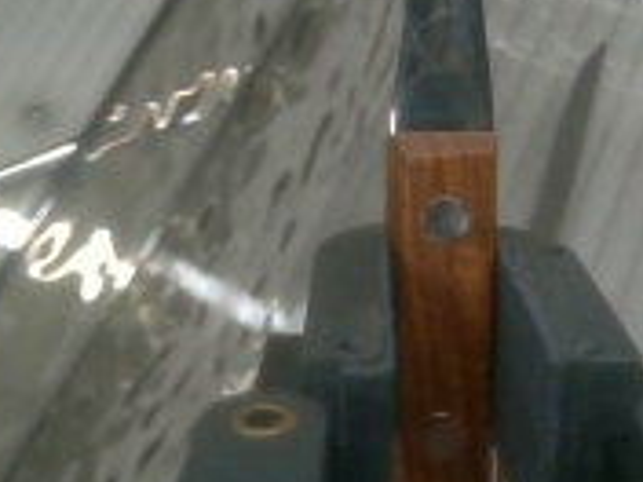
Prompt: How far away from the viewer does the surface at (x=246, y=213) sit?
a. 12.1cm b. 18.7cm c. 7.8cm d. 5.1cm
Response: b.

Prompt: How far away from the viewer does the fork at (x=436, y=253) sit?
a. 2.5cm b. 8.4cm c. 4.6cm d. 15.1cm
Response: b.

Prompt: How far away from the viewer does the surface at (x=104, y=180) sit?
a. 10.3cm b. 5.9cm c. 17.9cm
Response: c.

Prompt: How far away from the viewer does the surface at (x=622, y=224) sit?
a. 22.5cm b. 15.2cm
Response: a.

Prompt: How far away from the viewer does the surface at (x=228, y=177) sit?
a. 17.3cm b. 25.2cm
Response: a.

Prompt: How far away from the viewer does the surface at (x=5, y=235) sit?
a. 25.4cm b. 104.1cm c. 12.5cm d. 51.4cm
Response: a.

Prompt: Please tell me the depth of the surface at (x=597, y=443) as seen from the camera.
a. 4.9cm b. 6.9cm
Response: b.

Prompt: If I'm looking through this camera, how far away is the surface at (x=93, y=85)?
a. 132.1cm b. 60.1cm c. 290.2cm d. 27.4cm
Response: d.

